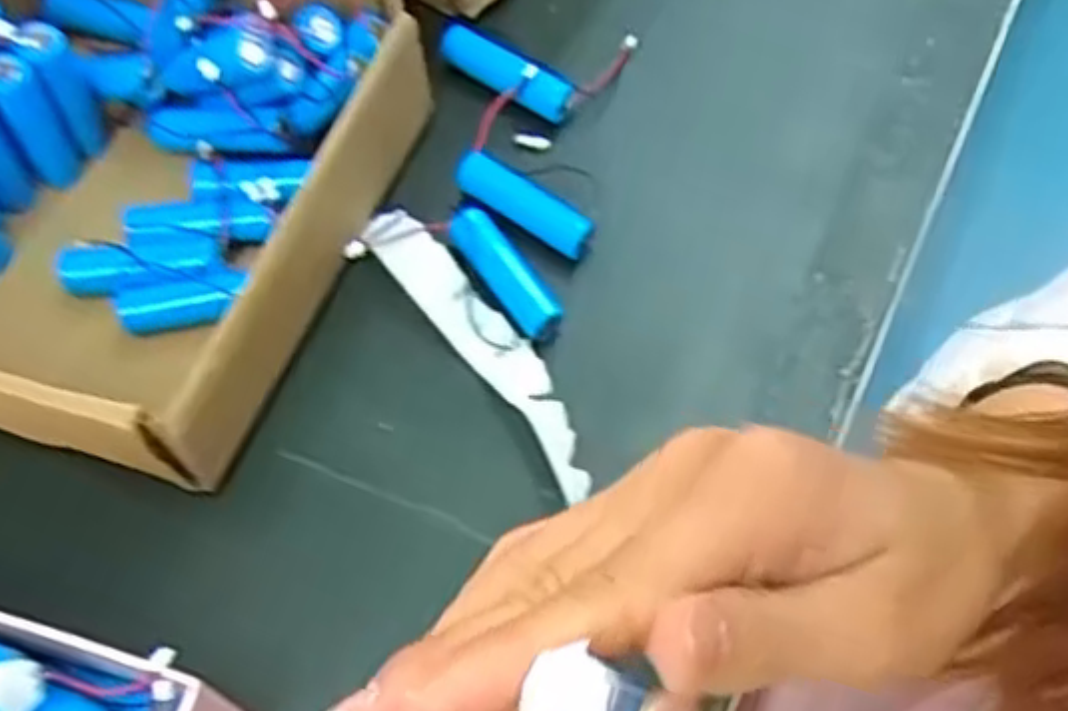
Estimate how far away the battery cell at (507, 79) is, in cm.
40.9
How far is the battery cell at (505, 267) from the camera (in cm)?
37.5
